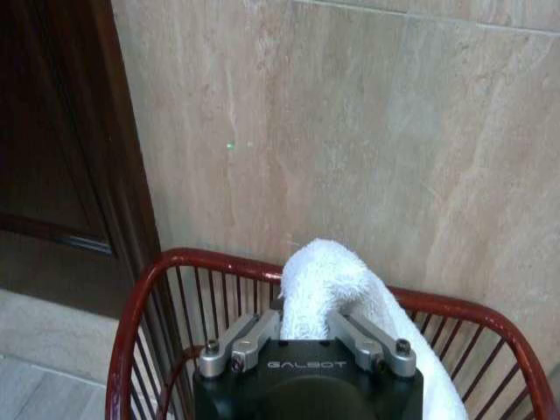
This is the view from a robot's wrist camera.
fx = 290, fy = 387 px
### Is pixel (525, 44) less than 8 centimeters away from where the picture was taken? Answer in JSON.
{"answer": false}

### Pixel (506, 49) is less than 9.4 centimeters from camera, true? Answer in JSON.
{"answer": false}

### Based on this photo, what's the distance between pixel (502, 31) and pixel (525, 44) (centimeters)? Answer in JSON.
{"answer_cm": 1.6}

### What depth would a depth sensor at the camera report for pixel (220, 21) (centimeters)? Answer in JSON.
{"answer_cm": 21.8}

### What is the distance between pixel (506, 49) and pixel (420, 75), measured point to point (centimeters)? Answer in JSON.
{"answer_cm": 5.3}

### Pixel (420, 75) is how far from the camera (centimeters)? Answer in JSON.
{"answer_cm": 20.7}

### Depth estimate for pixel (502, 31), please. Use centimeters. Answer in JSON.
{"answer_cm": 18.7}

